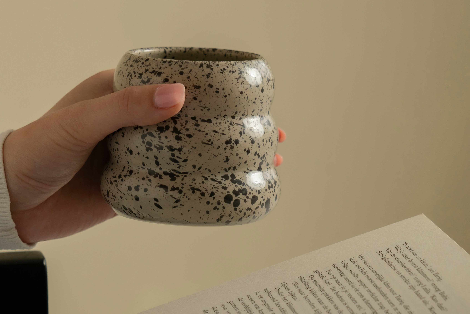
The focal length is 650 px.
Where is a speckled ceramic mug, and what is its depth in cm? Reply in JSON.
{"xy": [197, 140], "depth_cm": 31.8}
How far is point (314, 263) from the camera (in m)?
0.360
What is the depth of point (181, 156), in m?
0.319
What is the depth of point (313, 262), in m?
0.361
